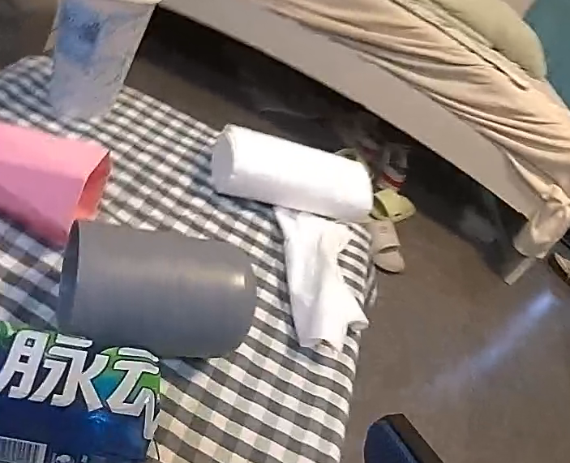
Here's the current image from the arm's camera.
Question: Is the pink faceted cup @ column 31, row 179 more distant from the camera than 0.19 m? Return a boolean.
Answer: True

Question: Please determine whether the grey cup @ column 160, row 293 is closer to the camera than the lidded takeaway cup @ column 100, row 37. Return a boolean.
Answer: True

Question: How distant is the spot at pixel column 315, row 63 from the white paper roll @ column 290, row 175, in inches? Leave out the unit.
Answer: 45.3

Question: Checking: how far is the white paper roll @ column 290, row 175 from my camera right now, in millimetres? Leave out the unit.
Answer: 424

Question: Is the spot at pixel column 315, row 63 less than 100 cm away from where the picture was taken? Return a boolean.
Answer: False

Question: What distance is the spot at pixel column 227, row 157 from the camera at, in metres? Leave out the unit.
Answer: 0.414

